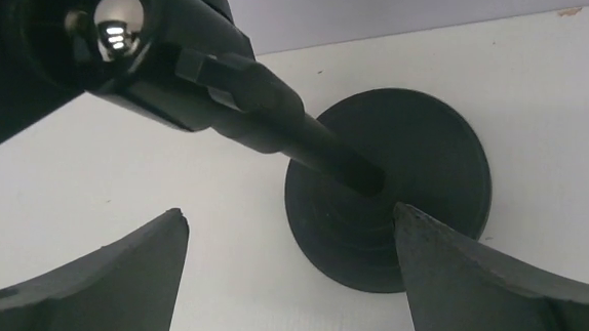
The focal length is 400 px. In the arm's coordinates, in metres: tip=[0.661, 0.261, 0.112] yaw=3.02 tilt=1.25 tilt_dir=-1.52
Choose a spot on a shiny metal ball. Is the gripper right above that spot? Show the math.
Shiny metal ball: pixel (114, 23)
Going straight down, the gripper lands at: (355, 241)
Error right in the image ≈ 0.010 m (measured in the arm's xy plane; from this camera angle, the point appears left of the landing spot)
Error up in the image ≈ 0.020 m
Image right, in the arm's axes = (cos(yaw), sin(yaw)) = (cos(3.02), sin(3.02)) = (-0.993, 0.121)
Image up, in the arm's axes = (-sin(yaw), cos(yaw)) = (-0.121, -0.993)
Move = error right × image right + error up × image up = 0.010 × (-0.993, 0.121) + 0.020 × (-0.121, -0.993) = (-0.012, -0.019) m
Target = tip + move = (0.661, 0.261) + (-0.012, -0.019) = (0.649, 0.242) m
Distance to move = √((-0.012)² + (-0.019)²) = 0.022 m
Lined up (within 0.02 m)? 0.022 ≥ 0.02, so no
